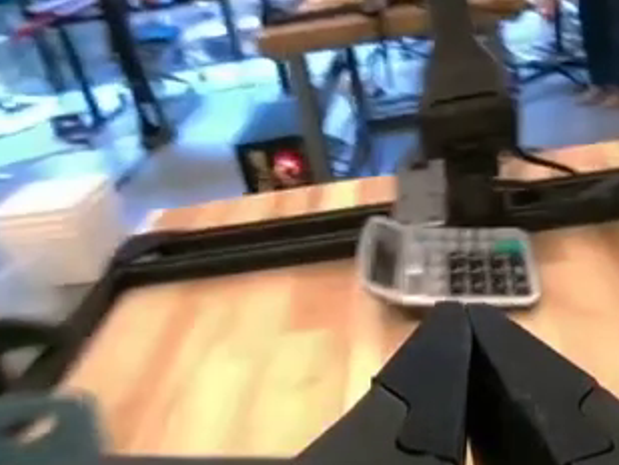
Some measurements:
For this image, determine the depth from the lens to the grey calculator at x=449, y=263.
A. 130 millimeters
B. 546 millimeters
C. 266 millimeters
B
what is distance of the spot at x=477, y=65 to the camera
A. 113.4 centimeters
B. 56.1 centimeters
B
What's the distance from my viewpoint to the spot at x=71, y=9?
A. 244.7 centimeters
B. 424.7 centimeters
B
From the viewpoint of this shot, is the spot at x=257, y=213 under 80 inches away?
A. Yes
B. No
A
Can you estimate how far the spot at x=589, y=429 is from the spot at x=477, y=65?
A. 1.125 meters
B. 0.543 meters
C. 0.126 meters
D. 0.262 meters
B
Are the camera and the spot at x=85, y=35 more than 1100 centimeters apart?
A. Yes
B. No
B
